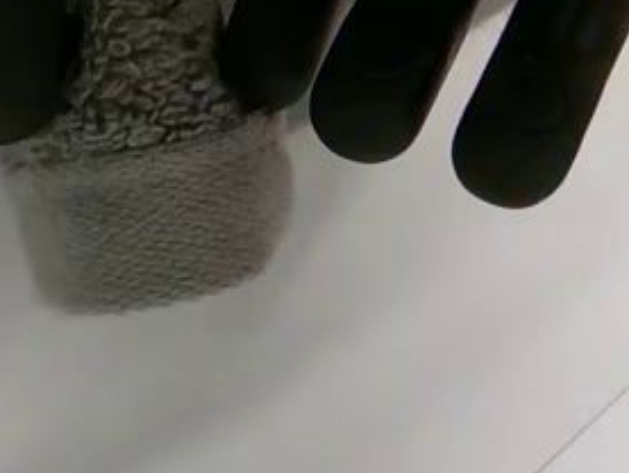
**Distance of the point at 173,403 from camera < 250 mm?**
Yes

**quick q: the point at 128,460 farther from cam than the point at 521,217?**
No

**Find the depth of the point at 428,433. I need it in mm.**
231 mm

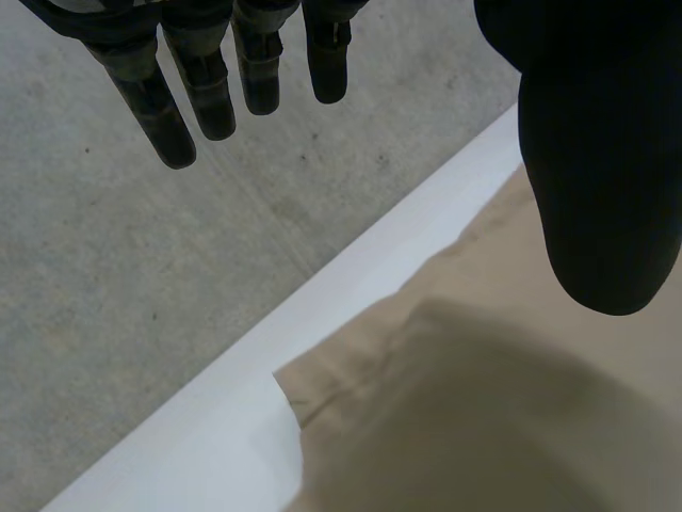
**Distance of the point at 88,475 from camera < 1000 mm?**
Yes

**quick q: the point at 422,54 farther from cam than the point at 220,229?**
Yes

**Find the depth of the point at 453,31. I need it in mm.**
748 mm

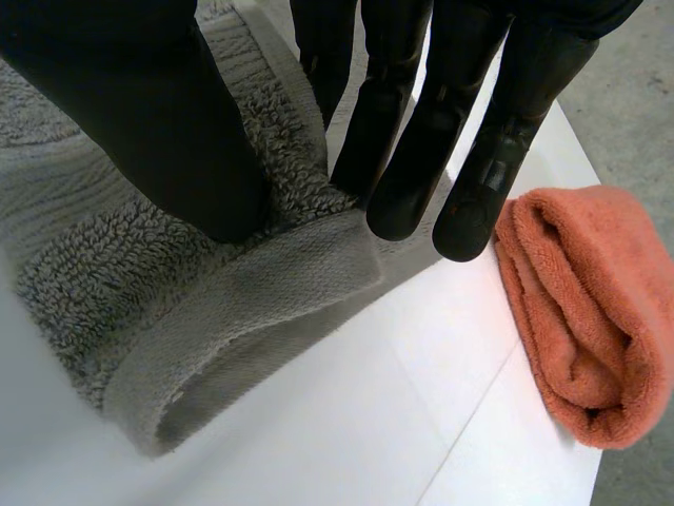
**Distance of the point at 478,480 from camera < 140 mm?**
No

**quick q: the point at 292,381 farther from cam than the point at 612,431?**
No

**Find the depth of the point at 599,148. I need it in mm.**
594 mm

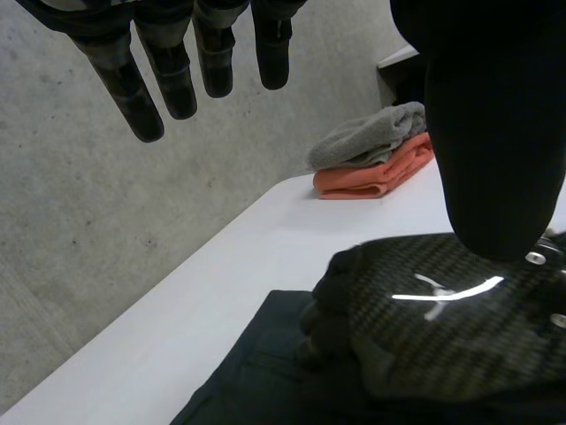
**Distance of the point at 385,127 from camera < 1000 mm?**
Yes

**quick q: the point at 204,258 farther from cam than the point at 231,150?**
No

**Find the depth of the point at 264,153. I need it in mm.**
970 mm

